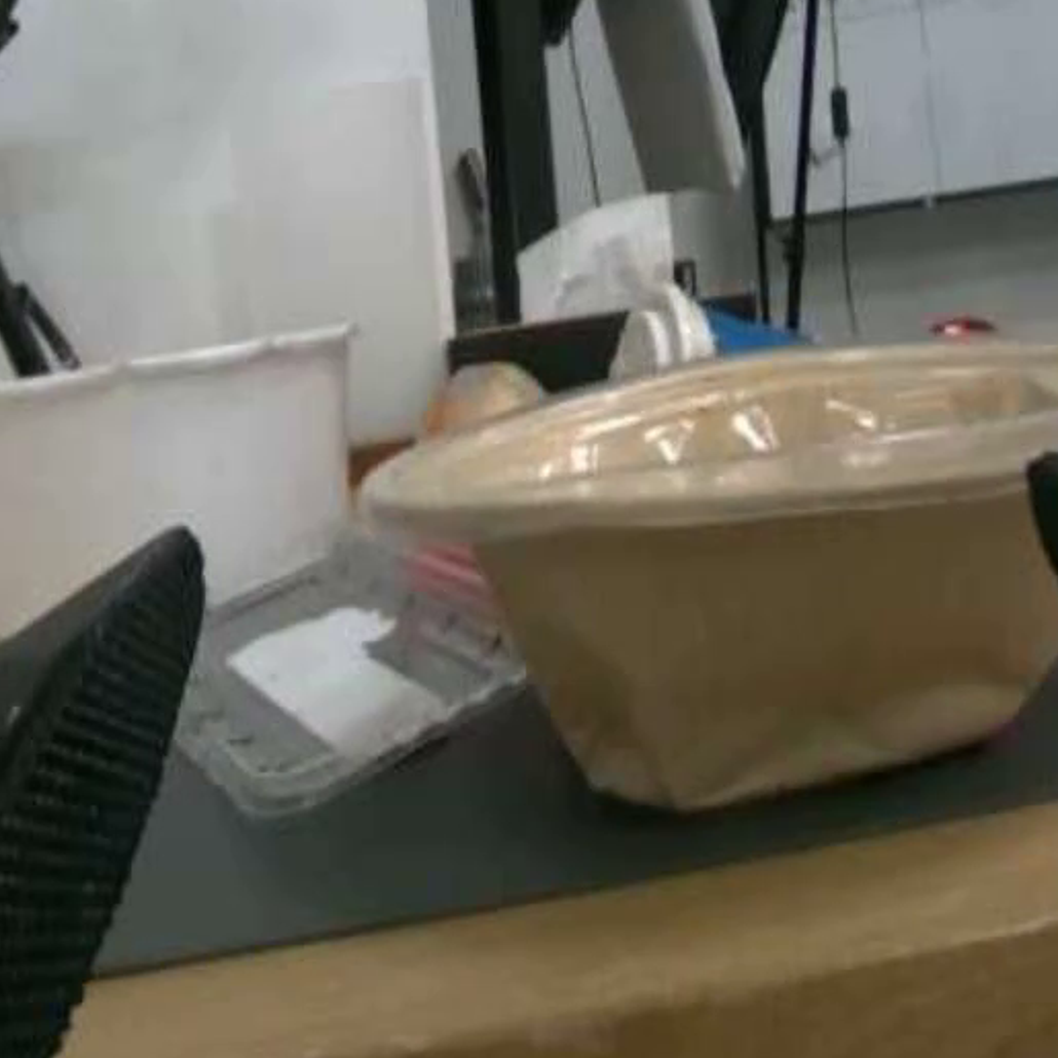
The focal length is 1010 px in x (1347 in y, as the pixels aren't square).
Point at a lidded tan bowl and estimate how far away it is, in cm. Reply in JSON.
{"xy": [775, 570], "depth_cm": 19.6}
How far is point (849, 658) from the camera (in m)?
0.210
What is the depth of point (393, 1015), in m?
0.183
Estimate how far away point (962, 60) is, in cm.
266.1
